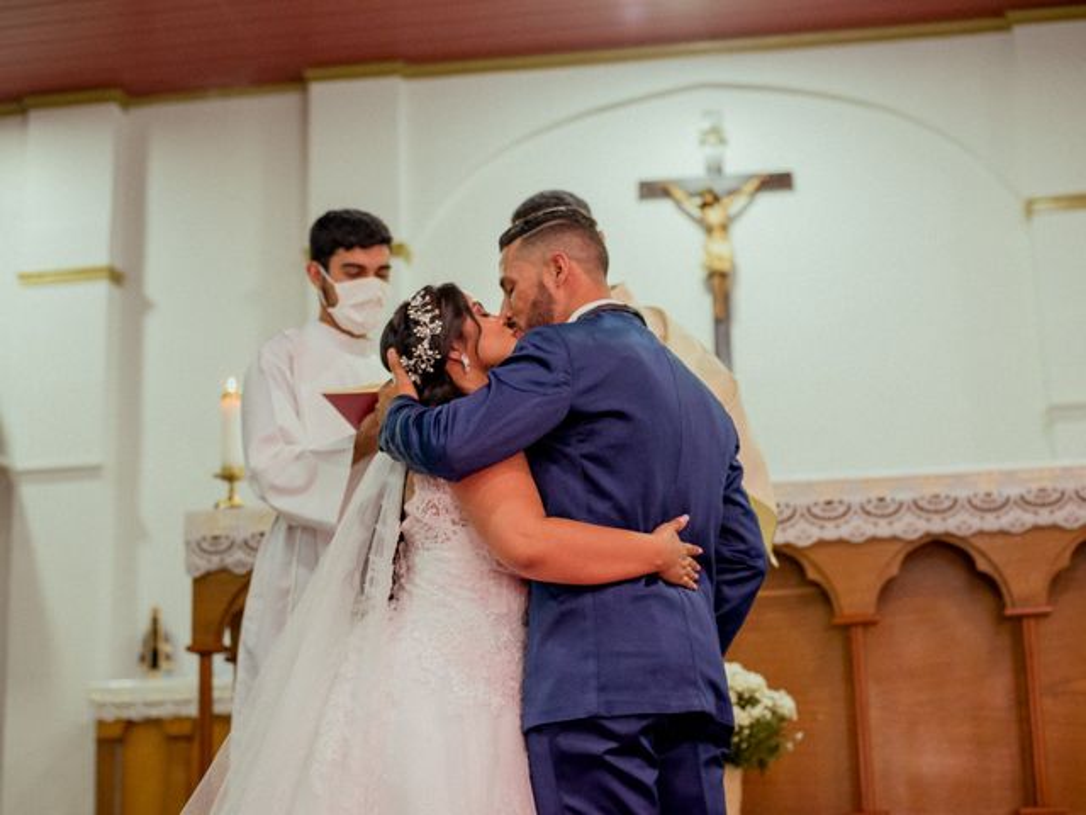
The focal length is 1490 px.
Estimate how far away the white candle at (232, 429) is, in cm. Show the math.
Endpoints: (230, 377), (231, 468)
Real span ≈ 35.7 cm
Span in pixels = √((231 − 230)² + (468 − 377)²) = 91 px
Distance = focal length × real span ÷ span in pixels = 1490 × 35.7 ÷ 91 = 584.5 cm
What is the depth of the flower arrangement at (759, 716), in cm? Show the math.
Endpoints: (740, 663), (741, 770)
Real span ≈ 32.7 cm
Span in pixels = √((741 − 740)² + (770 − 663)²) = 107 px
Distance = focal length × real span ÷ span in pixels = 1490 × 32.7 ÷ 107 = 455.4 cm
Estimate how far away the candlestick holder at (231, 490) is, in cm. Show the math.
Endpoints: (229, 466), (229, 508)
Real span ≈ 16.7 cm
Span in pixels = 508 − 466 = 42 px
Distance = focal length × real span ÷ span in pixels = 1490 × 16.7 ÷ 42 = 592.5 cm
